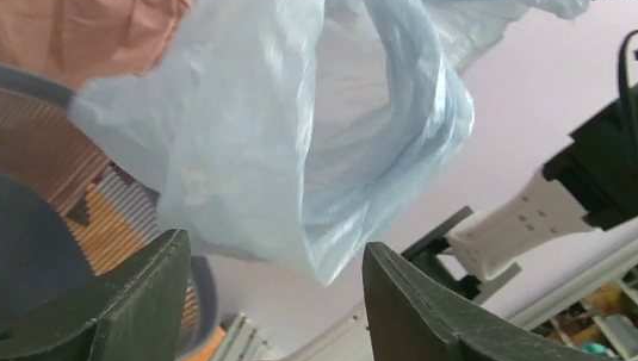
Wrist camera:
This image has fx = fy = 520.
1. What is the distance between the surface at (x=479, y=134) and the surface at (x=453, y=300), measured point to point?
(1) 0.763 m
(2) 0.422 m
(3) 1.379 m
1
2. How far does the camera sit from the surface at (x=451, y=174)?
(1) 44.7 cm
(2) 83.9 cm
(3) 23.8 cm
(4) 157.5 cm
2
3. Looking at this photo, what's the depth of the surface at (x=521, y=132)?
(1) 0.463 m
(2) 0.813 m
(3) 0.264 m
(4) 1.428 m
2
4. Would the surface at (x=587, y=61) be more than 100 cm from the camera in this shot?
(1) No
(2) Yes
1
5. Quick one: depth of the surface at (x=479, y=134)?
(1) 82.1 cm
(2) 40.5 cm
1
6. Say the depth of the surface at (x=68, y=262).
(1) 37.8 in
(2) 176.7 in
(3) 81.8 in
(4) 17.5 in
4
